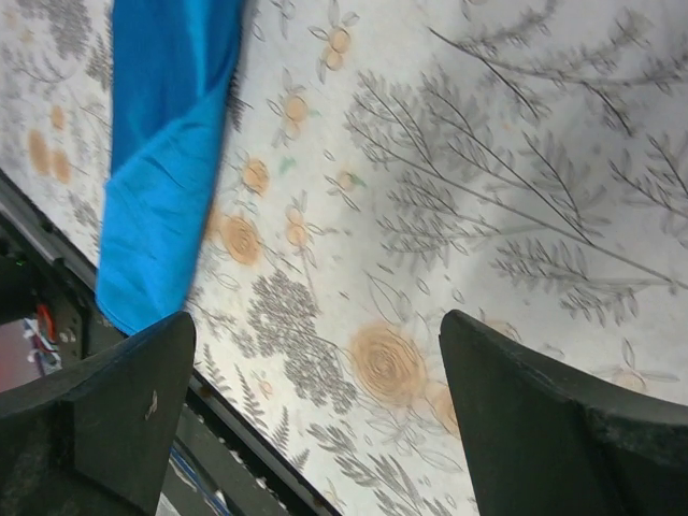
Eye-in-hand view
Measured from the camera, the spot at x=187, y=320 is 139 millimeters away.
From the viewpoint of this photo, the spot at x=589, y=303 is 164 millimeters away.
From where the picture was taken, the spot at x=37, y=371 is about 500 millimeters away.
